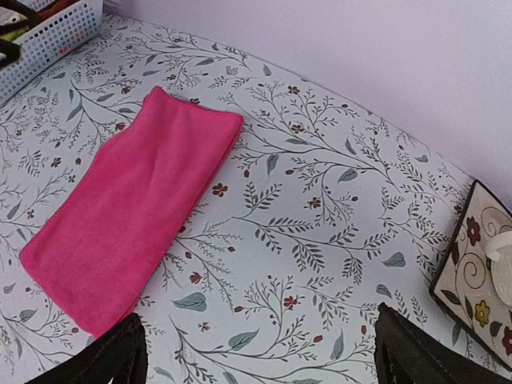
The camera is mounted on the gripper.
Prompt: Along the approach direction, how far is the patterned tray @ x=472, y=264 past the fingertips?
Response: About 13.9 cm

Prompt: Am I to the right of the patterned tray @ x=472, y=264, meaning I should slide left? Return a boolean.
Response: False

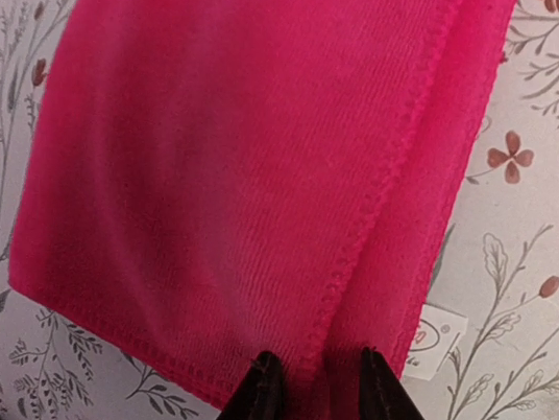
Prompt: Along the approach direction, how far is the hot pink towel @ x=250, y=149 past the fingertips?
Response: About 2.0 cm

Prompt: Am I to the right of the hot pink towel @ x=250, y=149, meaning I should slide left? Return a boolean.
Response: True

